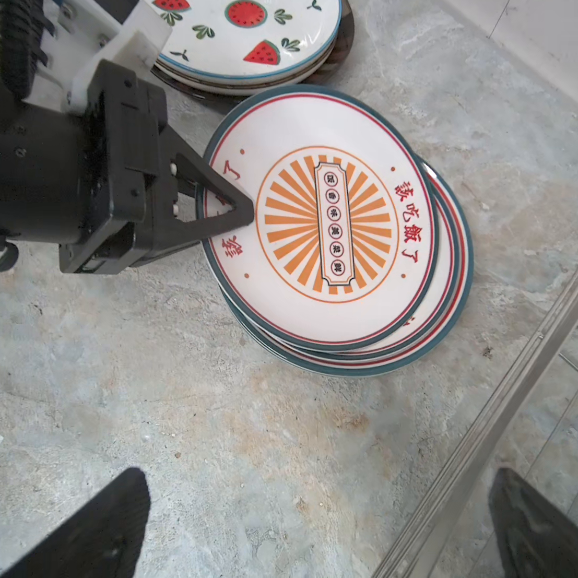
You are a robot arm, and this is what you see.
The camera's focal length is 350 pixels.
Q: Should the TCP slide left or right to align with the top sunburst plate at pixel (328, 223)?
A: Right, I think.
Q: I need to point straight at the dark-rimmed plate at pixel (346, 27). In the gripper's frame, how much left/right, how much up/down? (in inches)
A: It's 1.7in to the right and 5.9in up.
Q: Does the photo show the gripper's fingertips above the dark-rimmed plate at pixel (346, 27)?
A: No.
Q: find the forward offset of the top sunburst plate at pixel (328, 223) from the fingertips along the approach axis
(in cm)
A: About 19.3cm, forward only.
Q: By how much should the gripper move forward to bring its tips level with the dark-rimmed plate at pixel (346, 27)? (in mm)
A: 370mm along the approach axis.
